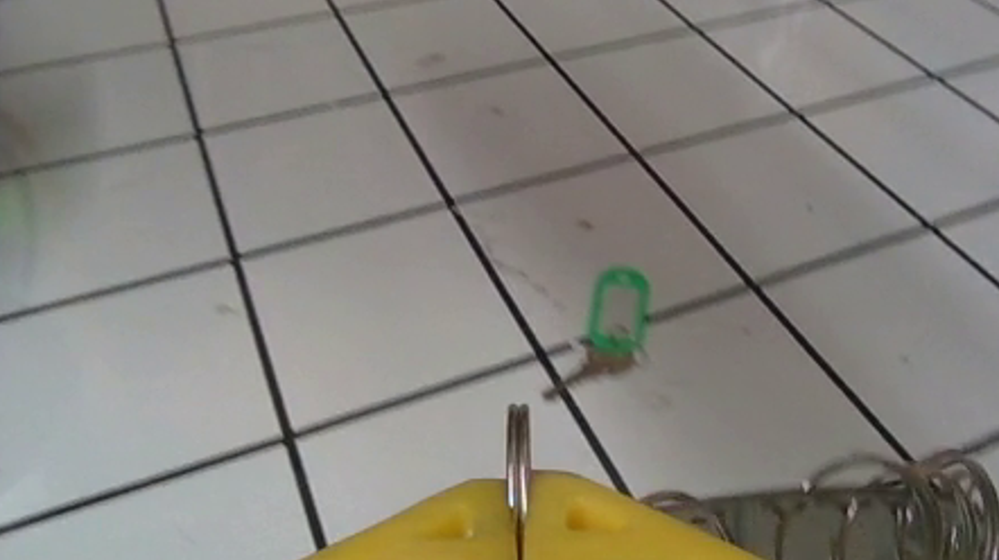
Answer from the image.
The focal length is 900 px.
* **breadth of the green tag located at x=618, y=326 (inches):** 0.9
* **the green tag located at x=618, y=326 distance from lens (inches):** 14.2
